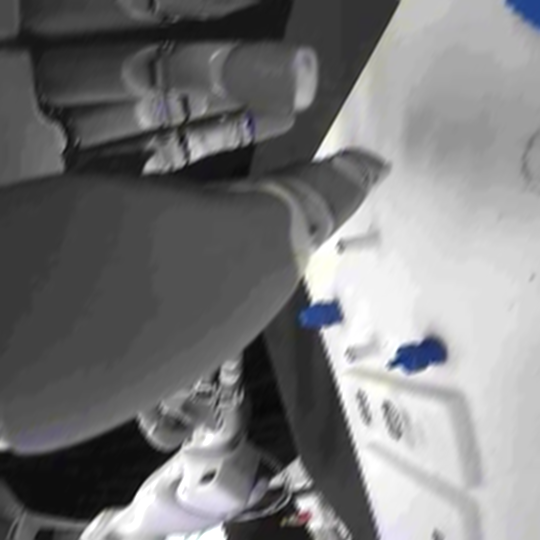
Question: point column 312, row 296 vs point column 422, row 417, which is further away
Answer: Point column 312, row 296.

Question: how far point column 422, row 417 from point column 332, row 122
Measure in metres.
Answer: 0.173 meters.

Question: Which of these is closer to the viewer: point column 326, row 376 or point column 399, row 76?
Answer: Point column 399, row 76.

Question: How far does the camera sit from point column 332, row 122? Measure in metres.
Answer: 0.172 meters.

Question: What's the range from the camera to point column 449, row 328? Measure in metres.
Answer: 0.131 meters.

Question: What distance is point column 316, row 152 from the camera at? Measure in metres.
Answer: 0.210 meters.

